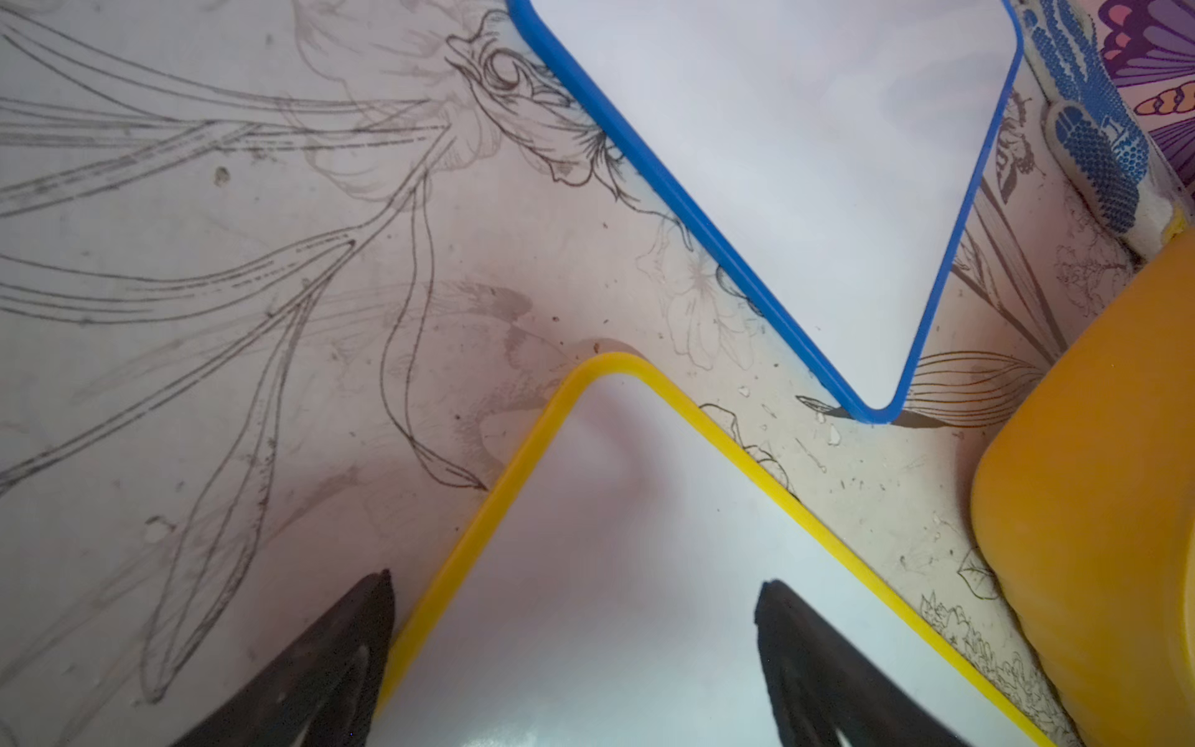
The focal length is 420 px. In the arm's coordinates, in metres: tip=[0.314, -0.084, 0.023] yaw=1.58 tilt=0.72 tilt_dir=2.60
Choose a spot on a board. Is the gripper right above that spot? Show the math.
Board: pixel (579, 634)
Going straight down, the gripper lands at: (552, 578)
Offset right in the picture ≈ 0.007 m
Offset up in the picture ≈ -0.014 m
Picture right, in the arm's axes = (cos(yaw), sin(yaw)) = (cos(1.58), sin(1.58)) = (-0.009, 1.000)
Picture up, in the arm's axes = (-sin(yaw), cos(yaw)) = (-1.000, -0.009)
Move = offset right * picture right + offset up * picture up = 0.007 * (-0.009, 1.000) + (-0.014) * (-1.000, -0.009) = (0.014, 0.007) m
New position = tip + move = (0.314, -0.084) + (0.014, 0.007) = (0.328, -0.077) m
Distance to move = sqrt(0.014^2 + 0.007^2) = 0.016 m
Lined up (within 0.02 m)? 0.016 < 0.02, so yes
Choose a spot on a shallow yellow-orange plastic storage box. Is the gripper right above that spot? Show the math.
Shallow yellow-orange plastic storage box: pixel (1072, 491)
Going straight down, the gripper lands at: (552, 578)
Offset right in the picture ≈ 0.183 m
Offset up in the picture ≈ 0.014 m
Picture right, in the arm's axes = (cos(yaw), sin(yaw)) = (cos(1.58), sin(1.58)) = (-0.009, 1.000)
Picture up, in the arm's axes = (-sin(yaw), cos(yaw)) = (-1.000, -0.009)
Move = offset right * picture right + offset up * picture up = 0.183 * (-0.009, 1.000) + 0.014 * (-1.000, -0.009) = (-0.016, 0.183) m
New position = tip + move = (0.314, -0.084) + (-0.016, 0.183) = (0.298, 0.099) m
Distance to move = sqrt((-0.016)^2 + 0.183^2) = 0.184 m
Lined up (within 0.02 m)? 0.184 >= 0.02, so no
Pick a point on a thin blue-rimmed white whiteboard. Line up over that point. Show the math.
Thin blue-rimmed white whiteboard: pixel (806, 120)
Going straight down, the gripper lands at: (552, 578)
Offset right in the picture ≈ 0.106 m
Offset up in the picture ≈ 0.151 m
Picture right, in the arm's axes = (cos(yaw), sin(yaw)) = (cos(1.58), sin(1.58)) = (-0.009, 1.000)
Picture up, in the arm's axes = (-sin(yaw), cos(yaw)) = (-1.000, -0.009)
Move = offset right * picture right + offset up * picture up = 0.106 * (-0.009, 1.000) + 0.151 * (-1.000, -0.009) = (-0.152, 0.105) m
New position = tip + move = (0.314, -0.084) + (-0.152, 0.105) = (0.162, 0.021) m
Distance to move = sqrt((-0.152)^2 + 0.105^2) = 0.185 m
Lined up already (within 0.02 m)? 0.185 >= 0.02, so no
